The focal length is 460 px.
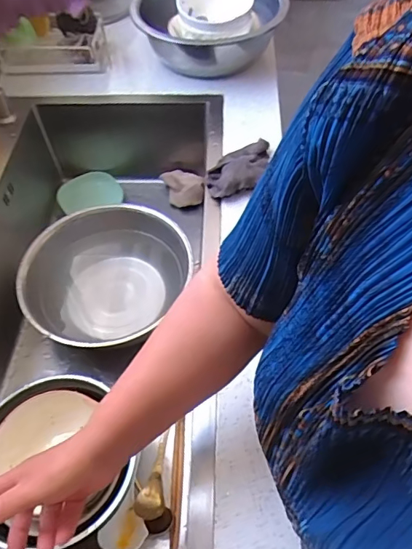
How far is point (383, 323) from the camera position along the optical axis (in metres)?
0.22

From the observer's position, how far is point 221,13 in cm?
109.2

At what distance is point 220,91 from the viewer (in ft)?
3.06

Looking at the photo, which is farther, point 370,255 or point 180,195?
point 180,195

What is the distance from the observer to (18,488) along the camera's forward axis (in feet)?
1.31

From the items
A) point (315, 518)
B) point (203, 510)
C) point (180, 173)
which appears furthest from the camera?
point (180, 173)

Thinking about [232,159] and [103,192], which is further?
[103,192]

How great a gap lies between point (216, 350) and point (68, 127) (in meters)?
0.73

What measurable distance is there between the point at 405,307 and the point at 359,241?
0.04 meters

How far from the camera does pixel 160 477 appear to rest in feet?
2.17

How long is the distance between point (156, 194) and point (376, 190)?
33.48 inches

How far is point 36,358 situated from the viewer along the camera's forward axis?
0.79 m

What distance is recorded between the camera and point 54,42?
0.96m

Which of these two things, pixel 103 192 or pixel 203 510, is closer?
pixel 203 510

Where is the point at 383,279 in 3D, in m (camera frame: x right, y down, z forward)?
(0.086, 0.003, 0.220)

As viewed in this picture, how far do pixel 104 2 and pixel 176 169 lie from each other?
1.452ft

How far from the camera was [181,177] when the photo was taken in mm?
990

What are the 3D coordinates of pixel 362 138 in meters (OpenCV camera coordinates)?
(0.073, -0.063, 0.215)

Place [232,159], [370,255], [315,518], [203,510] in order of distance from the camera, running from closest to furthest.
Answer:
[370,255] → [315,518] → [203,510] → [232,159]

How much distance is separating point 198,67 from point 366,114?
803mm

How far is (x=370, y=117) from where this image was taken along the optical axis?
209 millimetres

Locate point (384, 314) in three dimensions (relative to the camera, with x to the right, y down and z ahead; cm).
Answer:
(8.6, 1.9, 21.9)

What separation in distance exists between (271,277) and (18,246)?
2.769 ft
